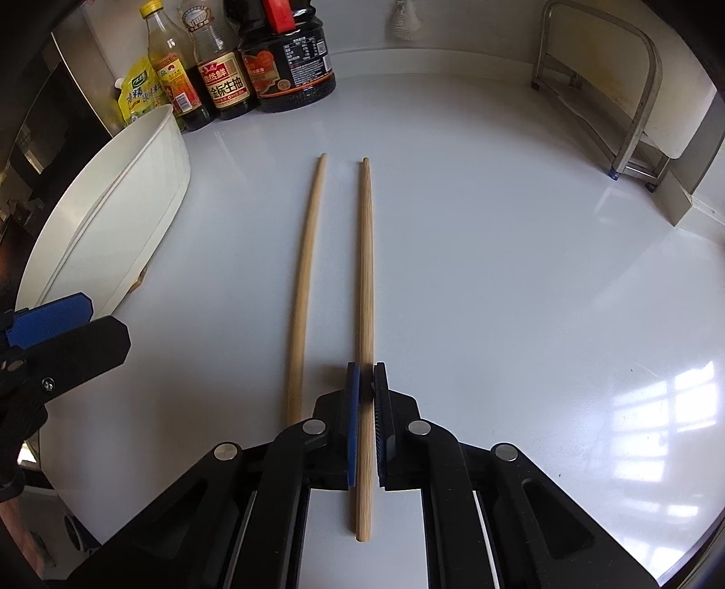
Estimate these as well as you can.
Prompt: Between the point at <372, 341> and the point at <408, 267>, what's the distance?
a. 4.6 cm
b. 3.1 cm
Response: a

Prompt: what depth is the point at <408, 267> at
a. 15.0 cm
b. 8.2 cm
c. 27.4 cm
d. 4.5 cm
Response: a

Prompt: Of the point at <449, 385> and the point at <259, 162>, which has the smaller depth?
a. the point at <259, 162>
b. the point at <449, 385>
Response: b

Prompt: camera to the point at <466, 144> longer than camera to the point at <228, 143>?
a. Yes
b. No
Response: b

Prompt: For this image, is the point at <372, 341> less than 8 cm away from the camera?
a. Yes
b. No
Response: b

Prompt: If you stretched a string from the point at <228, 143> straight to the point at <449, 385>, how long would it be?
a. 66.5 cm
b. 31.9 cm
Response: b

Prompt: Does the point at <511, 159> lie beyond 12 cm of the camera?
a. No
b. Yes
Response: b

